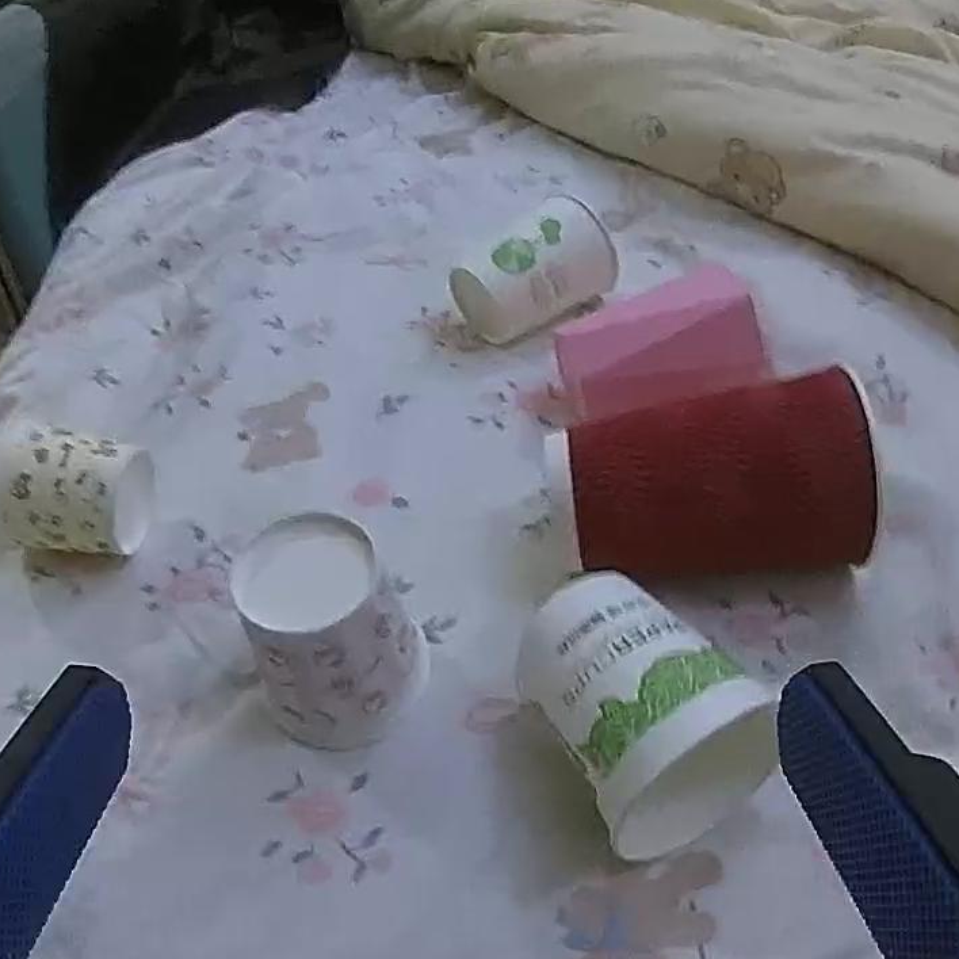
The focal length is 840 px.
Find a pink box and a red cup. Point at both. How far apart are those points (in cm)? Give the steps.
Pink box: at (657, 347), depth ~ 39.1 cm
Red cup: at (725, 476), depth ~ 29.9 cm
Gap across the image ~ 5.8 cm
Depth gap = 39.1 - 29.9 = 9.2 cm
Distance = sqrt(gap across the image**2 + depth gap**2) = sqrt(5.8**2 + 9.2**2) = 10.9 cm
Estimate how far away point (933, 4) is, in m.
0.69
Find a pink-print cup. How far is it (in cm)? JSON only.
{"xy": [332, 638], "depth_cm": 26.6}
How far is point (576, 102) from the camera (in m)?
0.64
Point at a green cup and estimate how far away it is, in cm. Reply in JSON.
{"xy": [644, 713], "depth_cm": 23.0}
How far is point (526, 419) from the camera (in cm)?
42.6
